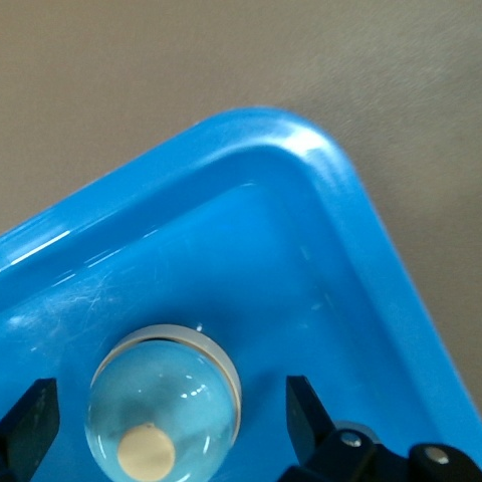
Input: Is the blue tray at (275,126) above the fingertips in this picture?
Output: yep
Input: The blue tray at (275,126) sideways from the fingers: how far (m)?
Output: 0.037 m right
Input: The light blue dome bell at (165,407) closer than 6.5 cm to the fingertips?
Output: yep
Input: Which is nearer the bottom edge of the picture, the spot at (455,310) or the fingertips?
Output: the fingertips
